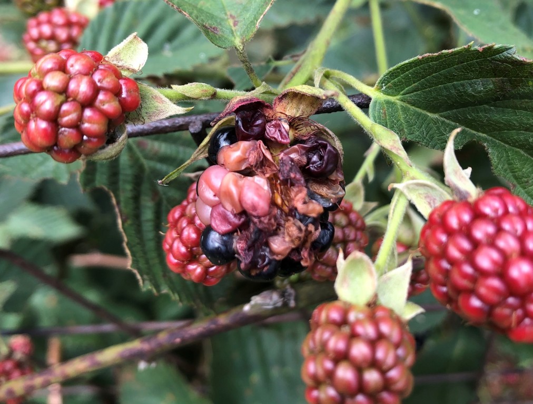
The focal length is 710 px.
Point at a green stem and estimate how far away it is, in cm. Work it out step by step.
Position in the image: (380, 136)
Edge pixels: (323, 78), (440, 186)
Span in the image = √((440 - 323)² + (186 - 78)²) = 159 px
True span ≈ 2.1 cm
Depth = focal length × true span / span in the image = 710 × 2.1 / 159 = 9.4 cm
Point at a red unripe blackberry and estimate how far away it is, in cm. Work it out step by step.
Position in the image: (72, 103)
Edge pixels: (16, 128), (130, 79)
Span in the image = √((130 - 16)² + (128 - 79)²) = 124 px
True span ≈ 1.6 cm
Depth = focal length × true span / span in the image = 710 × 1.6 / 124 = 9.2 cm
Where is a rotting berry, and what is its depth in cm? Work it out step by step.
Position in the image: (267, 190)
Edge pixels: (263, 279), (280, 96)
Span in the image = √((280 - 263)² + (279 - 96)²) = 184 px
True span ≈ 2.4 cm
Depth = focal length × true span / span in the image = 710 × 2.4 / 184 = 9.3 cm
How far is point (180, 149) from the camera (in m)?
0.14
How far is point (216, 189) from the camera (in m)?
0.09
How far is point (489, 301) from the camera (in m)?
0.08
